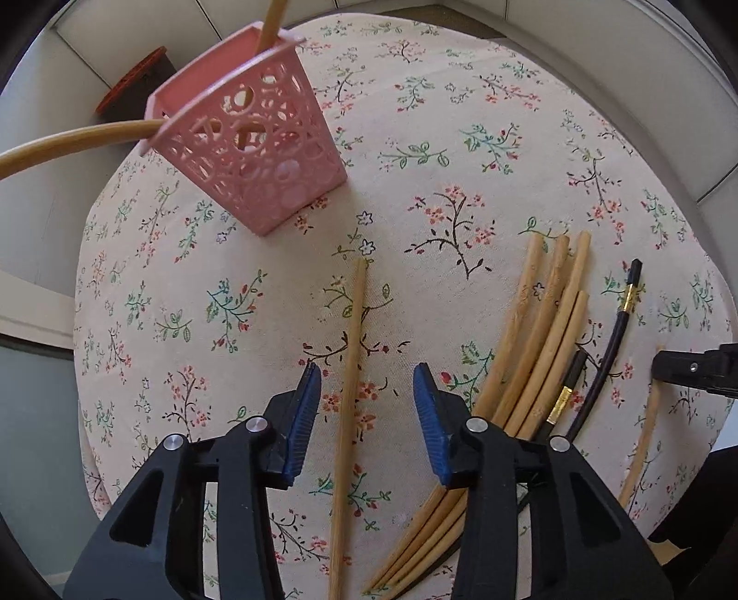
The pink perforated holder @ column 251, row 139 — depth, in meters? Around 0.105 meters
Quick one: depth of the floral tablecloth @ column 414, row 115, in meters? Around 0.175 meters
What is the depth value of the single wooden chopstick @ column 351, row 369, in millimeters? Around 142 millimeters
